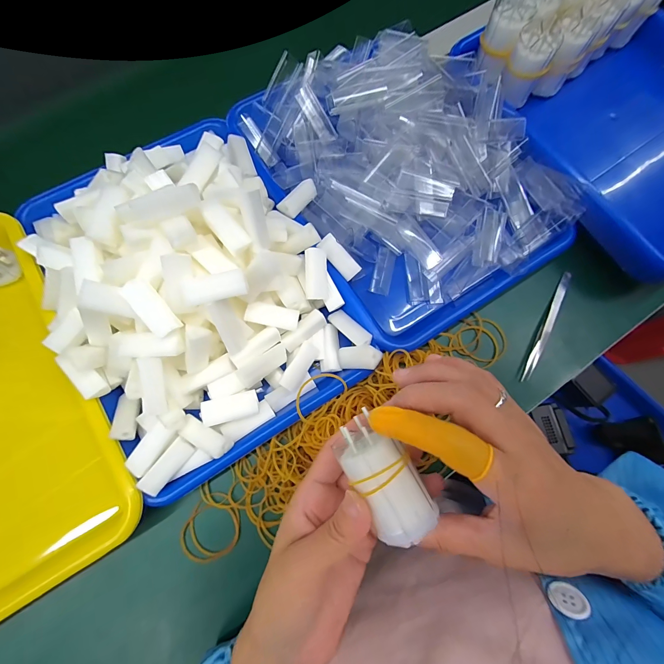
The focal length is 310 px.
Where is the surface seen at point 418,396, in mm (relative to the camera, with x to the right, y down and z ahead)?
(48, 36, 174)

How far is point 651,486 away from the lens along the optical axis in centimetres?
24.4

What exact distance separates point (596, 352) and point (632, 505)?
0.20 metres

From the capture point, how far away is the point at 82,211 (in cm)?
24.5

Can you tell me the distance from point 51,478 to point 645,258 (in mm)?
700

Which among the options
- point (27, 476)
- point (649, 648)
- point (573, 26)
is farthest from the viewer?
point (27, 476)

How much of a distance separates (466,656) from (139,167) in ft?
1.34

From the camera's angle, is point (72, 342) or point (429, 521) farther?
point (72, 342)

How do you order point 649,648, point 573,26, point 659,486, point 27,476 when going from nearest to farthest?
point 649,648, point 659,486, point 573,26, point 27,476

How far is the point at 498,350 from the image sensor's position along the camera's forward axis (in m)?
0.32

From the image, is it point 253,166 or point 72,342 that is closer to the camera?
point 72,342

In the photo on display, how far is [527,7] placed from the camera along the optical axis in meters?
0.31

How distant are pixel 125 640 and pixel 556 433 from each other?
1.886 feet

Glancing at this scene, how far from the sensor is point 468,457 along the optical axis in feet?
0.51

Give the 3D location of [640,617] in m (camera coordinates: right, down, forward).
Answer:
(0.175, 0.162, 0.178)

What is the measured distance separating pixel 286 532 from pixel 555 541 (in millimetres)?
149

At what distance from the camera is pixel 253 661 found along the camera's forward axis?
189 mm

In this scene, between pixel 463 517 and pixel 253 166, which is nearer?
pixel 463 517

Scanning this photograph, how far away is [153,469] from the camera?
25.1cm

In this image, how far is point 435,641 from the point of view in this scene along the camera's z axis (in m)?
0.18

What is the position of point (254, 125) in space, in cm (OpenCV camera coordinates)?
(-8.7, -23.2, 35.2)

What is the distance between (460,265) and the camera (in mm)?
319

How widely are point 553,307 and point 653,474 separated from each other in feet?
0.53
